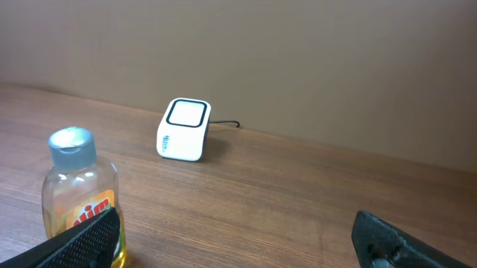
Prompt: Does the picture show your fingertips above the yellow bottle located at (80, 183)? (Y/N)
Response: N

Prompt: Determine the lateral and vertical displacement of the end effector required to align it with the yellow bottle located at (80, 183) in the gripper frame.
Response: left by 5.0 inches / down by 1.9 inches

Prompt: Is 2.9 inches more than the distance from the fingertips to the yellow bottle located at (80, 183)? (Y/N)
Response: N

